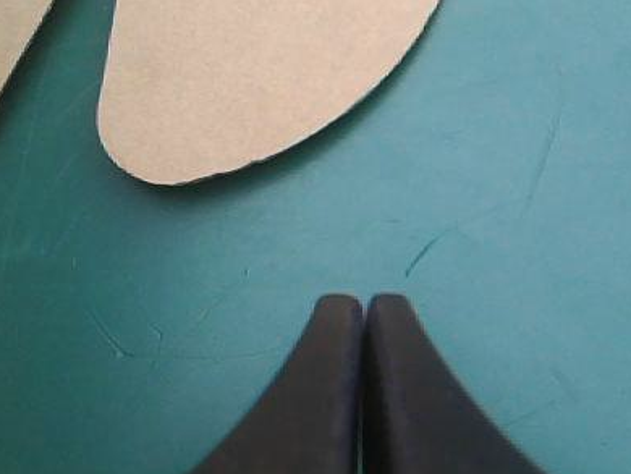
- Please tell me the depth of the point at (177,393) as seen from the camera.
- 204 millimetres
- From the camera, how far is the point at (308,403)?
- 89 millimetres
- How big is the depth gap between the point at (89,20) and the point at (447,432)?
- 139 millimetres
- Give the 3D distance separating the point at (447,432) and the point at (177,393).
- 130 millimetres
- If you stretched a string from the point at (308,403) straight to the point at (47,169), how long would it be?
- 150 millimetres
- What's the depth to the point at (47,169)?
- 216 millimetres
- Judging from the image, how far is the point at (330,178) from the point at (89,20)?
- 83 millimetres
